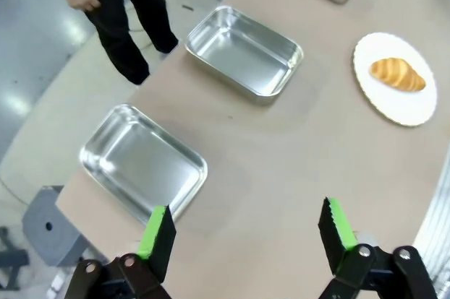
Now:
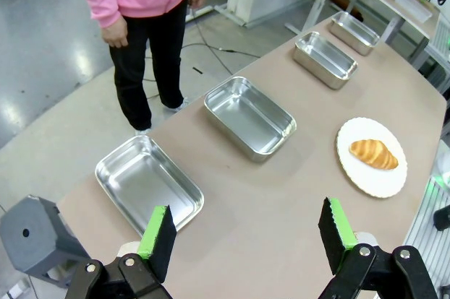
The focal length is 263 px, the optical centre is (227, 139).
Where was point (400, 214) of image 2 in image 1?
[434, 142]
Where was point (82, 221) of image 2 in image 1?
[84, 215]
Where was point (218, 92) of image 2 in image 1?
[202, 30]
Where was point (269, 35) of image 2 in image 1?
out of view
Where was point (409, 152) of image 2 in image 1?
[435, 68]
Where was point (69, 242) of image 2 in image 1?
hidden
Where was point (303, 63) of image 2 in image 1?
out of view
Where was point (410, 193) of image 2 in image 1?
[442, 116]
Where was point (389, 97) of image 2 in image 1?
[403, 7]
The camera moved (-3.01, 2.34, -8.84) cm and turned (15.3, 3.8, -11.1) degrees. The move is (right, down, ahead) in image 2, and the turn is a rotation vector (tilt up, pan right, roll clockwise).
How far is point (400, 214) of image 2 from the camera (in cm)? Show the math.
Match in image 1: (434, 142)
Lens distortion: too large to triangulate
Depth ~ 52.9 cm
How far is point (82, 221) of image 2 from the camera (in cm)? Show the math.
Match in image 1: (84, 215)
Lens distortion: too large to triangulate
Depth ~ 42.7 cm
